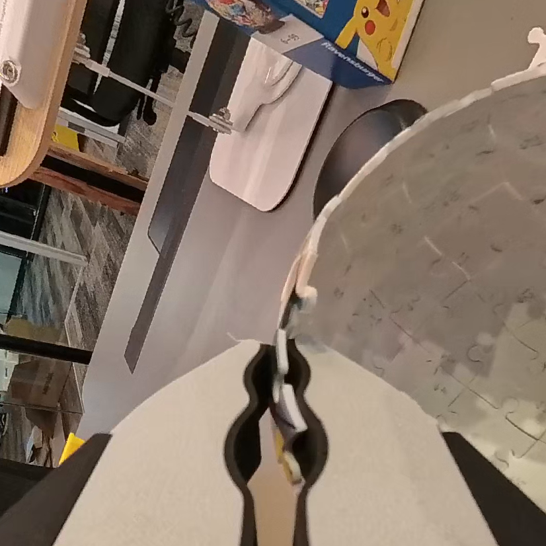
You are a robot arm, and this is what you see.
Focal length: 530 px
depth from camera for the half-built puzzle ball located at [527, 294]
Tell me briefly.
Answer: About 174 mm.
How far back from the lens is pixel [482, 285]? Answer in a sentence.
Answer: It's about 174 mm away.
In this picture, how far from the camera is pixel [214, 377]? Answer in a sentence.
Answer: The depth is 106 mm.
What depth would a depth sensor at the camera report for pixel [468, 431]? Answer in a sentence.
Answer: It's about 180 mm away.
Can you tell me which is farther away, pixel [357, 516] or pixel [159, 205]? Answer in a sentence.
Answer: Pixel [159, 205] is farther.
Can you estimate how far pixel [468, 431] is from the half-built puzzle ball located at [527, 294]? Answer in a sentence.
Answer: It comes to 50 mm.
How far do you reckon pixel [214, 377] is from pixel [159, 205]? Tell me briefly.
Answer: 563 mm
